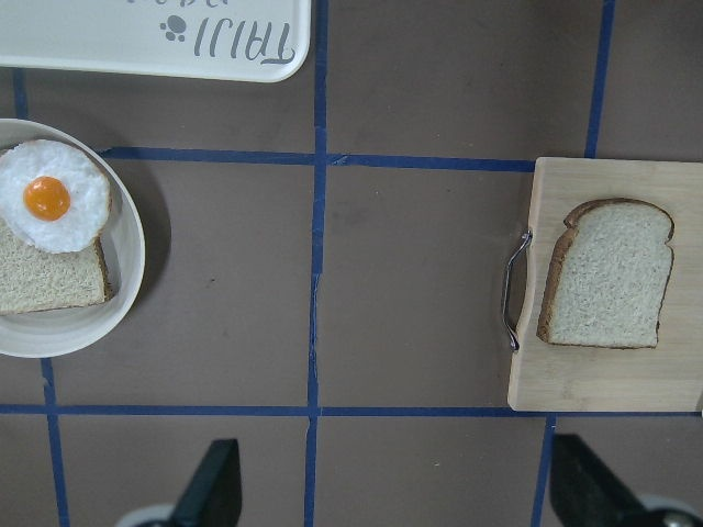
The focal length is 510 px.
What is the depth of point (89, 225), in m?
0.41
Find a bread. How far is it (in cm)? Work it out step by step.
Location: (611, 262)
Endpoints: (595, 345), (623, 198)
Size in the image = √((623 - 595)² + (345 - 198)²) = 150 px
Actual size ≈ 13.2 cm
Distance from the camera = focal length · actual size / size in the image = 510 · 13.2 / 150 = 44.9 cm
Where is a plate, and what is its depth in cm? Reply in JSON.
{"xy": [57, 332], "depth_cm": 44.4}
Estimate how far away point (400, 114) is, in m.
0.43
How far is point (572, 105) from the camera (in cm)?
43.8
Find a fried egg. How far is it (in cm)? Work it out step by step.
Location: (55, 192)
Endpoints: (54, 142), (54, 253)
Size in the image = 253 - 142 = 111 px
Actual size ≈ 8.9 cm
Distance from the camera = focal length · actual size / size in the image = 510 · 8.9 / 111 = 40.9 cm
